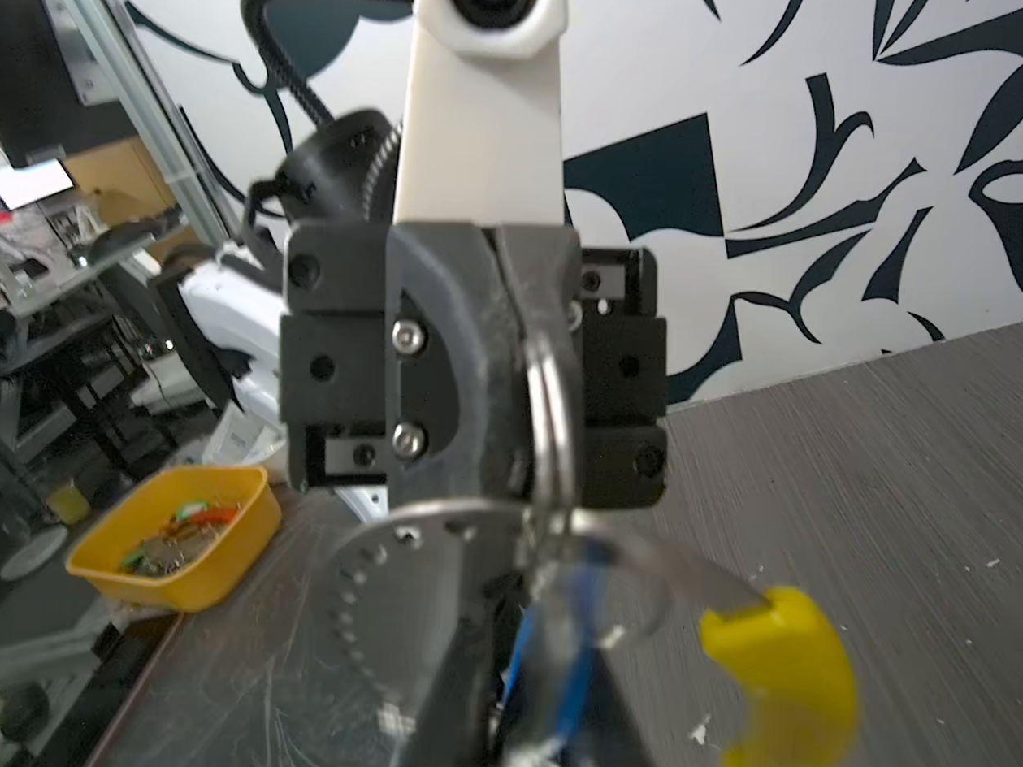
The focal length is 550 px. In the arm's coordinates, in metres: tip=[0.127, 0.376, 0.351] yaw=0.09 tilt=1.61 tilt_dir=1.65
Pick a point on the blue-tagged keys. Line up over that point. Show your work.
Blue-tagged keys: pixel (578, 683)
Going straight down, the gripper lands: below the picture
Offset right in the picture ≈ 0.012 m
Offset up in the picture ≈ -0.020 m (measured in the arm's xy plane; from this camera angle, the point appears above the landing spot)
Picture right, in the arm's axes = (cos(yaw), sin(yaw)) = (cos(0.09), sin(0.09)) = (0.996, 0.090)
Picture up, in the arm's axes = (-sin(yaw), cos(yaw)) = (-0.090, 0.996)
Move = offset right * picture right + offset up * picture up = 0.012 * (0.996, 0.090) + (-0.020) * (-0.090, 0.996) = (0.014, -0.019) m
Target = tip + move = (0.127, 0.376) + (0.014, -0.019) = (0.141, 0.357) m
Length of the move = sqrt(0.014^2 + (-0.019)^2) = 0.024 m
Lined up already (within 0.02 m)? 0.024 >= 0.02, so no
